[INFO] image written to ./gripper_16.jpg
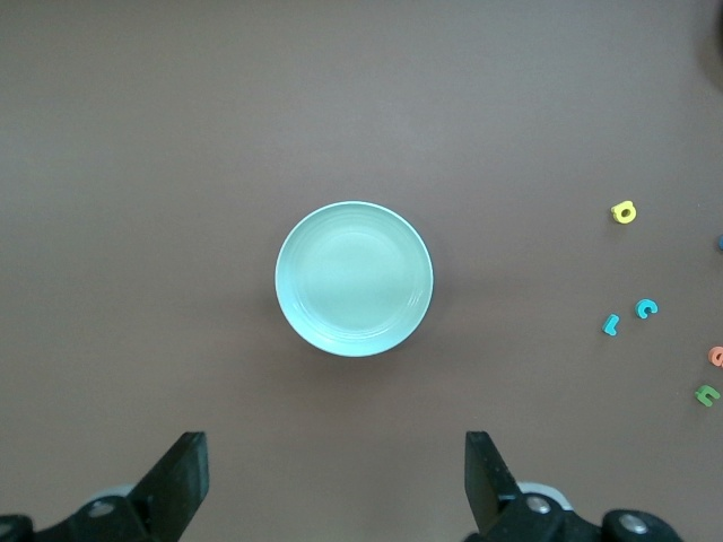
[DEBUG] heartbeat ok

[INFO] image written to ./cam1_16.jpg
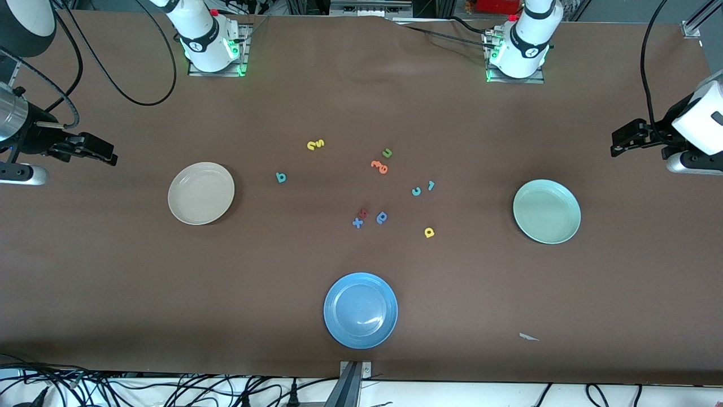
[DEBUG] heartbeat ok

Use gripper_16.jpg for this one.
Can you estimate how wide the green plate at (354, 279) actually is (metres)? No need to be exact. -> 0.20 m
